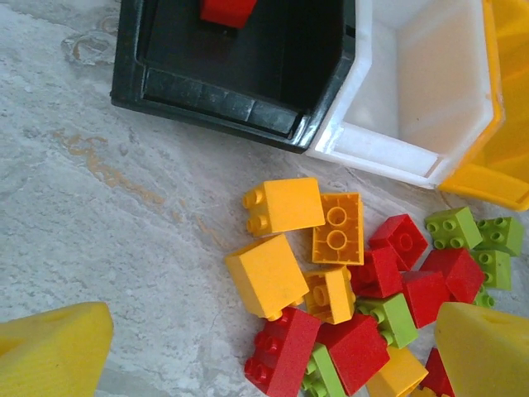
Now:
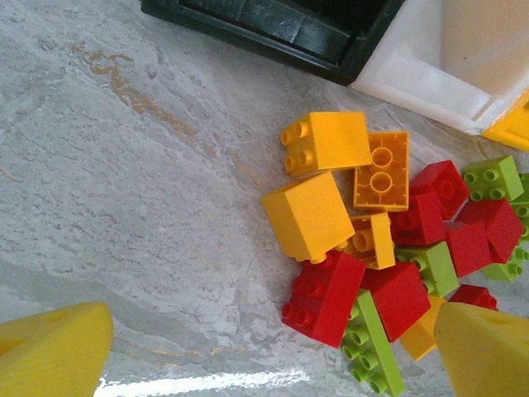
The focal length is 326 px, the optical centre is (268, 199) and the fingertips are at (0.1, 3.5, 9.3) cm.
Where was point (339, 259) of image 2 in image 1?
[294, 316]
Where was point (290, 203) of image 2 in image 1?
[245, 266]
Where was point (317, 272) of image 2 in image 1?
[275, 328]
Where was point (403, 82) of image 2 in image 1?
[353, 148]
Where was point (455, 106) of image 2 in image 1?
[405, 166]
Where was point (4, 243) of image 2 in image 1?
out of view
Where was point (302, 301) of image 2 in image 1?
[262, 356]
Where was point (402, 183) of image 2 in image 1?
[356, 240]
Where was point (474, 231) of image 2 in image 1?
[432, 282]
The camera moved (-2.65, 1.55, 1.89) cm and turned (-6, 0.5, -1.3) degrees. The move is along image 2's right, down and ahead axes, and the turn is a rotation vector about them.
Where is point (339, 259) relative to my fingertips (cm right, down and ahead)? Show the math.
Same point in image 1: (294, 316)
Lens distortion: small
Without the rotation = (294, 316) rotated by (6, -0.5, 1.3) degrees = (288, 279)
Disparity in x = 288 - 339 = -51 px
Pixels from centre = 288 - 268 = 20 px
Depth = (focal length · move right - pixels from centre · move ahead) / disparity = (326 · (-2.65) - 20 · 1.89) / (-51) = (-863.9 - 37.8) / (-51) = -901.7 / (-51) = 17.7 cm
Right of the camera = (x - centre x) · depth / focal length = (339 - 268) · 17.7 / 326 = 3.9 cm
Down from the camera = (y - centre y) · depth / focal length = (259 - 199) · 17.7 / 326 = 3.3 cm
From the fingertips = (right, down, depth) - fingertips = (3.9, 3.3, 17.7) - (0.1, 3.5, 9.3) = (3.8, -0.2, 8.4) cm
Between the fingers? no
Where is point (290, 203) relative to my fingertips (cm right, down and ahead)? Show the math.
Same point in image 1: (245, 266)
Lens distortion: small
Without the rotation = (245, 266) rotated by (6, -0.5, 1.3) degrees = (241, 231)
Disparity in x = 241 - 290 = -49 px
Pixels from centre = 241 - 268 = -27 px
Depth = (focal length · move right - pixels from centre · move ahead) / disparity = (326 · (-2.65) - (-27) · 1.89) / (-49) = (-863.9 - (-51.03)) / (-49) = -812.87 / (-49) = 16.6 cm
Right of the camera = (x - centre x) · depth / focal length = (290 - 268) · 16.6 / 326 = 1.1 cm
Down from the camera = (y - centre y) · depth / focal length = (203 - 199) · 16.6 / 326 = 0.2 cm
From the fingertips = (right, down, depth) - fingertips = (1.1, 0.2, 16.6) - (0.1, 3.5, 9.3) = (1.0, -3.3, 7.3) cm
Between the fingers? no
